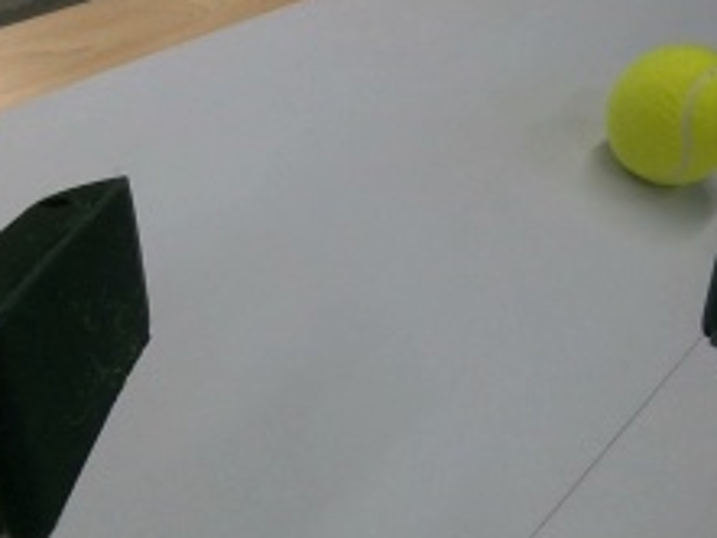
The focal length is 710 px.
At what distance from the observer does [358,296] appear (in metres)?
0.283

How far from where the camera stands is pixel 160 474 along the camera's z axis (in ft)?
0.747

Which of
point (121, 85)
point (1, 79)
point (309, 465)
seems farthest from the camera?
point (1, 79)

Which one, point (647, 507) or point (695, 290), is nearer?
point (647, 507)

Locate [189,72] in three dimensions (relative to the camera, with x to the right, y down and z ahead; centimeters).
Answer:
(-8.9, -10.4, 37.8)

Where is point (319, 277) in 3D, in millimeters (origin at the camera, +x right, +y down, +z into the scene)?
(-15, 3, 289)

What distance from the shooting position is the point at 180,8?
1.519ft

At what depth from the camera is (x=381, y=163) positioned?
0.341m

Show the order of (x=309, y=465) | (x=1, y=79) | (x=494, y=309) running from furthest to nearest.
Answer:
(x=1, y=79)
(x=494, y=309)
(x=309, y=465)

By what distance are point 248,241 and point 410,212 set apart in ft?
0.244

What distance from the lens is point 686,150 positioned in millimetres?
319

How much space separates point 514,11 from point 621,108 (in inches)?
6.23

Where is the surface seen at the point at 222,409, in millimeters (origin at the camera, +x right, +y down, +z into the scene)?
(-47, 49, 245)

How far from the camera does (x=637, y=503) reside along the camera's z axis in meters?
0.235

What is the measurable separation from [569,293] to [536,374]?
0.048 m

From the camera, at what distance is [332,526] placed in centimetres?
21.9

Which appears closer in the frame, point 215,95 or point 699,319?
point 699,319

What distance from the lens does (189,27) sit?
449 mm

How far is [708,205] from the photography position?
348 millimetres

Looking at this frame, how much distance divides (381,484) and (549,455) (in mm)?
62

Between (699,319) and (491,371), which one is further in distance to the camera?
(699,319)

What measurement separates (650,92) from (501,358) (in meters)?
0.149

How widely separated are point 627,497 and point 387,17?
1.042 feet
